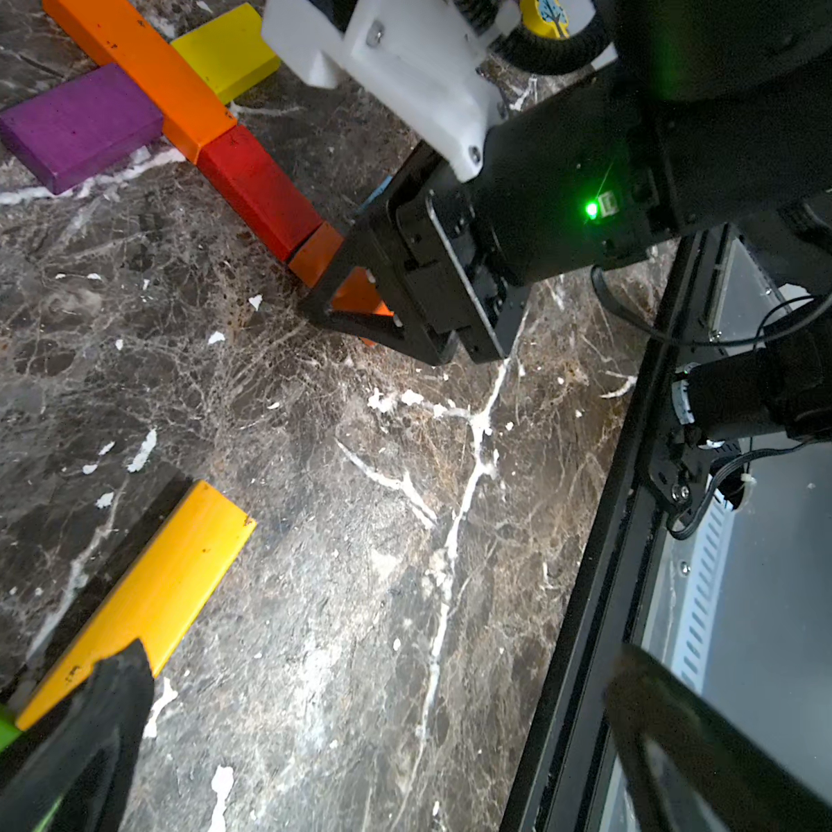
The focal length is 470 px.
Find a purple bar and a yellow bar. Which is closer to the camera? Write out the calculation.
Purple bar: at (73, 131), depth ≈ 19.5 cm
Yellow bar: at (157, 599), depth ≈ 17.1 cm
Comparison: 17.1 < 19.5
Answer: yellow bar
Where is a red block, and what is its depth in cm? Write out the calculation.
Position in the image: (236, 163)
Opposite edges: (236, 211), (282, 172)
Span in pixels = √((282 - 236)² + (211 - 172)²) = 60 px
Real span ≈ 3.2 cm
Distance = focal length × real span / span in pixels = 470 × 3.2 / 60 = 25.1 cm
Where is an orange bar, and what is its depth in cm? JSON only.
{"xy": [175, 96], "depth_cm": 22.2}
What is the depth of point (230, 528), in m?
0.190
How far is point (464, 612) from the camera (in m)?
0.254
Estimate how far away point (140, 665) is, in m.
0.093
